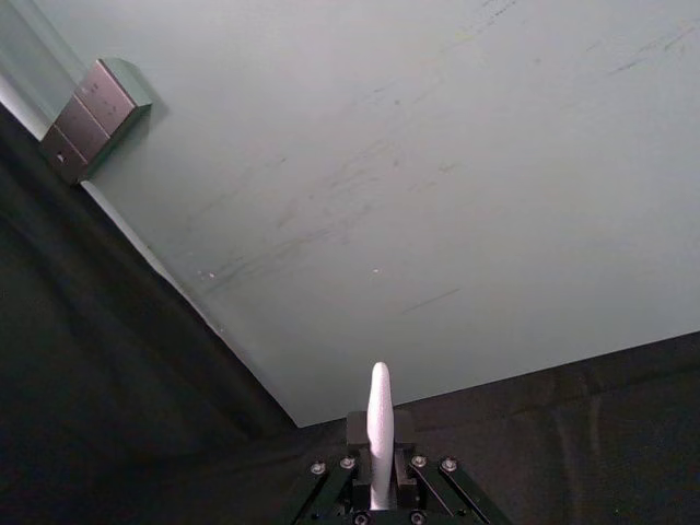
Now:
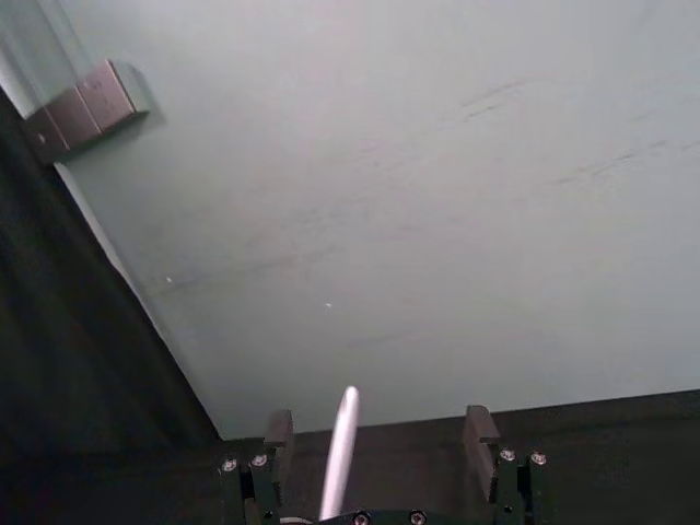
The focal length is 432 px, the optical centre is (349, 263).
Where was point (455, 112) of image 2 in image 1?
[477, 15]
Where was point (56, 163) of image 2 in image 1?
[81, 181]
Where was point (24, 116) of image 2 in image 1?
[40, 139]
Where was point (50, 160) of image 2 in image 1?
[74, 178]
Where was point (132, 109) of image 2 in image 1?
[134, 106]
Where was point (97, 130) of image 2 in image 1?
[106, 136]
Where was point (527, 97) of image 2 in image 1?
out of view
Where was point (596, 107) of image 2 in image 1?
out of view
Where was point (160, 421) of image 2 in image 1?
[233, 417]
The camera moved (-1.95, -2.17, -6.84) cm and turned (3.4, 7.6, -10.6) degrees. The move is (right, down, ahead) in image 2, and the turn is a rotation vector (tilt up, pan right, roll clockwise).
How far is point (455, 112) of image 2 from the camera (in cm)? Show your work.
Match in image 1: (477, 15)
Lens distortion: small
With the camera's turn undone = (477, 15) rotated by (-3.4, -7.6, 10.6) degrees = (452, 76)
Shift in y = 76 - 112 = -36 px
Pixels from centre = 76 - 263 = -187 px
Depth = (focal length * move down - pixels from centre * move ahead) / shift = (432 * (-2.17) - (-187) * (-6.84)) / (-36) = (-937.44 - 1279.08) / (-36) = -2216.52 / (-36) = 61.6 cm
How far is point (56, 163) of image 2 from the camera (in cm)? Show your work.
Match in image 1: (81, 181)
Lens distortion: small
With the camera's turn undone = (81, 181) rotated by (-3.4, -7.6, 10.6) degrees = (19, 144)
Shift in x = 19 - 56 = -37 px
Pixels from centre = 19 - 349 = -330 px
Depth = (focal length * move right - pixels from centre * move ahead) / shift = (432 * (-1.95) - (-330) * (-6.84)) / (-37) = (-842.4 - 2257.2) / (-37) = -3099.6 / (-37) = 83.8 cm
